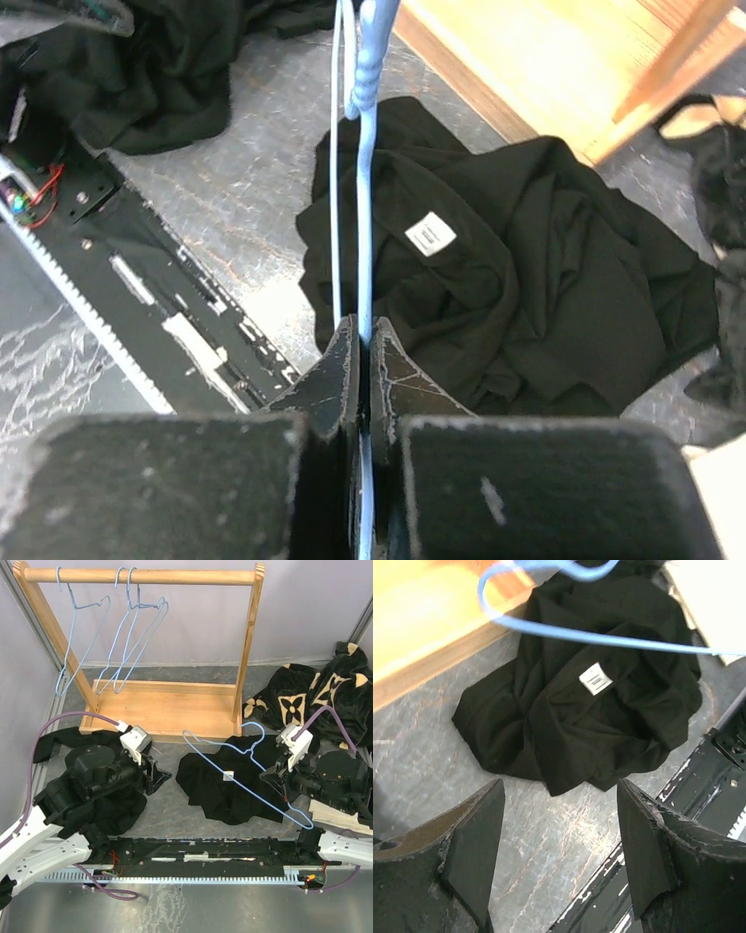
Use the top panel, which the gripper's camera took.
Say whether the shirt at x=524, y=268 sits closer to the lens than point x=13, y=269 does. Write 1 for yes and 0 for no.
1
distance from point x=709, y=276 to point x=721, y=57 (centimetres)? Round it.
Looks like 21 centimetres.
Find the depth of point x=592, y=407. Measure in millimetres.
Somewhere near 362 millimetres.
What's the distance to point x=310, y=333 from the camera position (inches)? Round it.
It's roughly 18 inches from the lens.
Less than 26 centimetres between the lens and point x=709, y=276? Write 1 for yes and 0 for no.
0
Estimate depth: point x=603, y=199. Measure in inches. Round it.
Roughly 15 inches.
